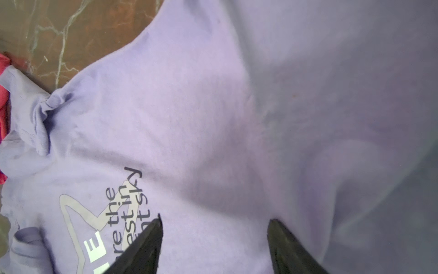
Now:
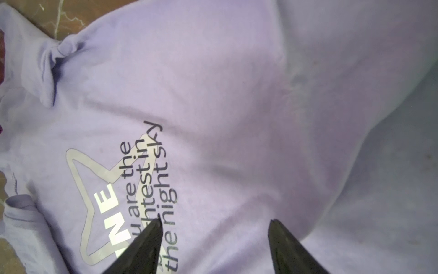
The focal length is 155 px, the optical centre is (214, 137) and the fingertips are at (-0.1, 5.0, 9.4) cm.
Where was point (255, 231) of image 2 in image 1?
out of view
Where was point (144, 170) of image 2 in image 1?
[128, 217]
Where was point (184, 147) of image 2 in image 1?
[164, 193]
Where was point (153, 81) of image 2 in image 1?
[132, 125]
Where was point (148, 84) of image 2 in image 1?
[127, 128]
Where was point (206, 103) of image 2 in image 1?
[184, 146]
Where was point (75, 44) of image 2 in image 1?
[62, 97]
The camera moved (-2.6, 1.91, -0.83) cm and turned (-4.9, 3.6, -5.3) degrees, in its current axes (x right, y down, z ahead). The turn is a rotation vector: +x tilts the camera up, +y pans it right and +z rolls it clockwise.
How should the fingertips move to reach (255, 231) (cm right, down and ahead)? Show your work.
Same point in image 1: out of view, so can't triangulate
Depth by eye ≈ 11.9 cm
Right of the camera ≈ 3.2 cm
Down from the camera ≈ 6.8 cm
From the fingertips = (right, down, depth) − fingertips = (3.2, 6.8, 11.9) − (-0.1, 5.0, 9.4) = (3.3, 1.8, 2.5) cm
Would closing now pinch that exact spot? no
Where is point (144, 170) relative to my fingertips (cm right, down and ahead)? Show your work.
Same point in image 1: (128, 217)
Lens distortion: small
With the camera's turn undone = (128, 217) rotated by (4.9, -3.6, 5.3) degrees = (112, 195)
Disparity in x = 112 − 144 = -32 px
Pixels from centre = 112 − 214 = -102 px
Depth = (focal length × move right − pixels from centre × move ahead) ÷ disparity = (155 × (-2.6) − (-102) × (-0.83)) ÷ (-32) = (-403 − 84.66) ÷ (-32) = -487.66 ÷ (-32) = 15.2 cm
Right of the camera ≈ -6.9 cm
Down from the camera ≈ 3.0 cm
From the fingertips = (right, down, depth) − fingertips = (-6.9, 3.0, 15.2) − (-0.1, 5.0, 9.4) = (-6.8, -2.0, 5.8) cm
Would closing now pinch that exact spot? no
